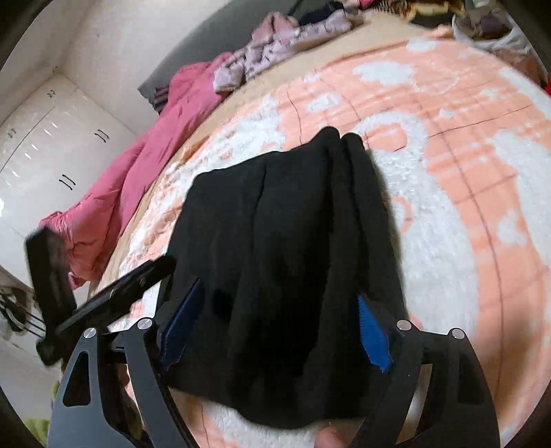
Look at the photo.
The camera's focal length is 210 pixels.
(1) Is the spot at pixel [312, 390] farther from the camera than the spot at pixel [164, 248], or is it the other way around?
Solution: spot at pixel [164, 248]
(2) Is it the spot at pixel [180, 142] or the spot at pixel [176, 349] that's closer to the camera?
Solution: spot at pixel [176, 349]
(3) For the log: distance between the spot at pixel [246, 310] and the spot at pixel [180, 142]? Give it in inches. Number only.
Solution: 33
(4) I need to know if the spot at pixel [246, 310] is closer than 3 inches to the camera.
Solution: No.
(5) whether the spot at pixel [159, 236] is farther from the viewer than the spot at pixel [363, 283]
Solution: Yes.
